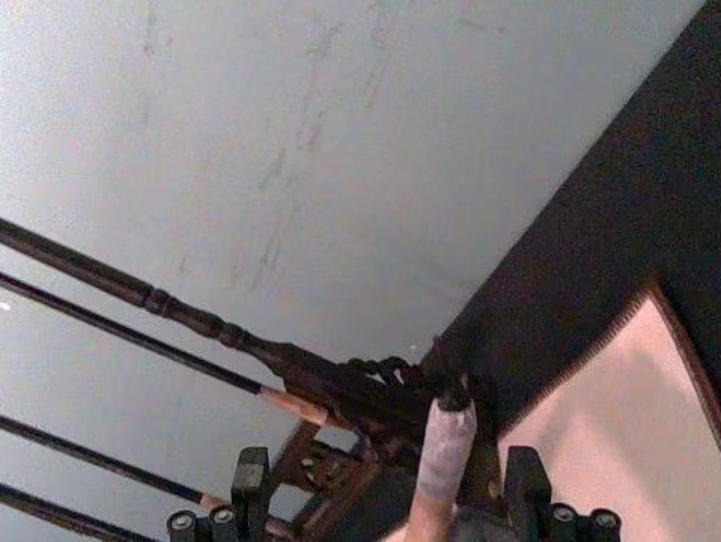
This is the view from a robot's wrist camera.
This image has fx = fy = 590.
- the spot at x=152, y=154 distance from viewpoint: 0.432m
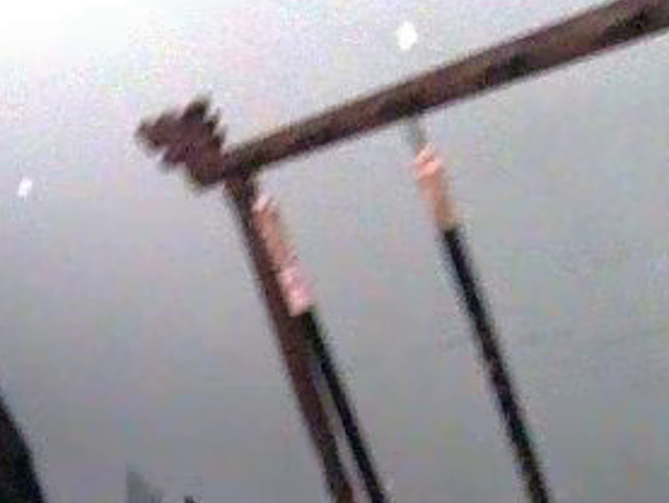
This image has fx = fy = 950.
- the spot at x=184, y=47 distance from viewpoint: 0.640m
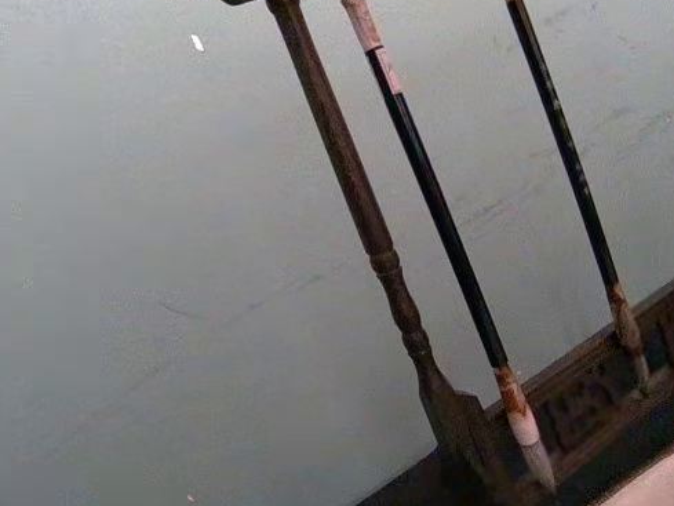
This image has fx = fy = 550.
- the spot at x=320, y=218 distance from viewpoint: 0.389m
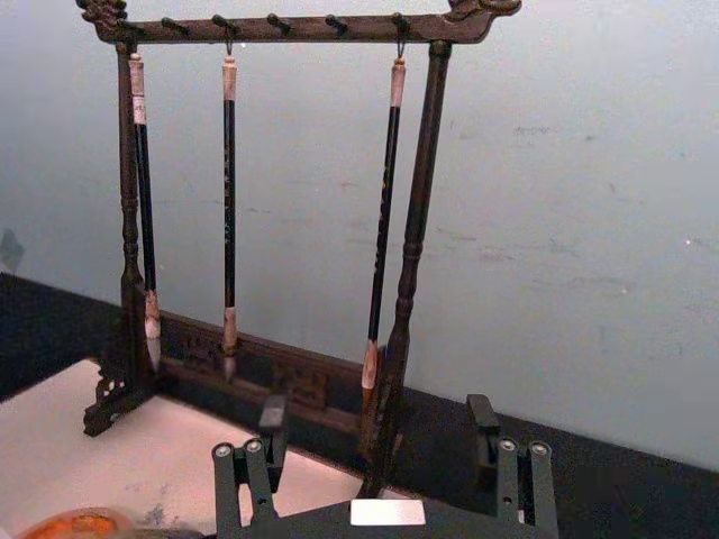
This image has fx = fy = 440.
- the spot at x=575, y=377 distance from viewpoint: 0.434m
